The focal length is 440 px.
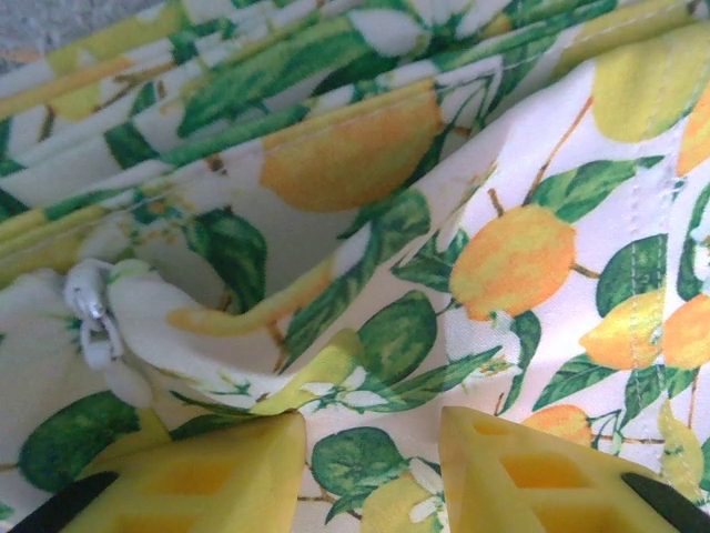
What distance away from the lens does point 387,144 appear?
6.6cm

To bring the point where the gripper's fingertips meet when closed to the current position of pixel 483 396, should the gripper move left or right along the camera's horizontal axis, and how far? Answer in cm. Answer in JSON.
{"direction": "right", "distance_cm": 2.4}

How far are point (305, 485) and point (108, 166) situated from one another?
0.071 meters

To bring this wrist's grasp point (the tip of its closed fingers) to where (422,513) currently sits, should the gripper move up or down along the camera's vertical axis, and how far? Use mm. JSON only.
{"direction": "down", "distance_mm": 22}

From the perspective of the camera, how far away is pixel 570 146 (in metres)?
0.067

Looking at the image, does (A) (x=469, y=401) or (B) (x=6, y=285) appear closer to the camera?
(B) (x=6, y=285)

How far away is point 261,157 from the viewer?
2.49 inches

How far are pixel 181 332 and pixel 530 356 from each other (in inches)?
2.61

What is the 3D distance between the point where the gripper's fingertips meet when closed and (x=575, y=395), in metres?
0.048

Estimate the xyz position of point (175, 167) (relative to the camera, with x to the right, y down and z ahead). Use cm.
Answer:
(-2.7, -1.4, 6.2)

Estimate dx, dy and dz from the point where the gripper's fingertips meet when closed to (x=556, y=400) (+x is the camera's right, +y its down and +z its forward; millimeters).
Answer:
(42, -5, 4)

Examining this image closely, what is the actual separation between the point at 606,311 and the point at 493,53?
0.055m

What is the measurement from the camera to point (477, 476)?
6.5cm

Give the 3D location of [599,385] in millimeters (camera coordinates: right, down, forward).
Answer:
(54, 27, 97)

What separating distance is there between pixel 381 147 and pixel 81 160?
4.4 cm

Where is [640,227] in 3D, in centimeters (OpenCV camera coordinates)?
(5.1, -0.7, 7.9)

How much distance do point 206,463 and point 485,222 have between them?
5.9 cm

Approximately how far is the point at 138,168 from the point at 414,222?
0.041 metres

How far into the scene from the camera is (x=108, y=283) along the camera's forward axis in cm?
6.3

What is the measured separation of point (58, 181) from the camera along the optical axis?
2.43 inches

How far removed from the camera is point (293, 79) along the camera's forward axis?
0.208 feet

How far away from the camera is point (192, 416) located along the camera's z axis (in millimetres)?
76

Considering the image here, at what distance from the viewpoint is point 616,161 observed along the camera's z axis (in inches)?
2.80

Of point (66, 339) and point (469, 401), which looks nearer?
point (66, 339)

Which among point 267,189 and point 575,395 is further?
point 575,395
